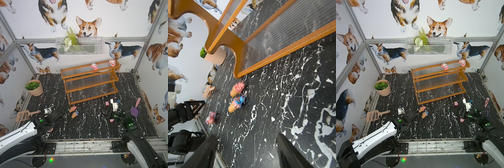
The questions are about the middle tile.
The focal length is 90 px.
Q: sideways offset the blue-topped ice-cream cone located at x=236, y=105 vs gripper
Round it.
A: Left by 4 cm
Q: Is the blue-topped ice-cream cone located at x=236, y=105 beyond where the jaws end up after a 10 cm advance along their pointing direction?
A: Yep
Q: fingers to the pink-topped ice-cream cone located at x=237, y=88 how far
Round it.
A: ~27 cm
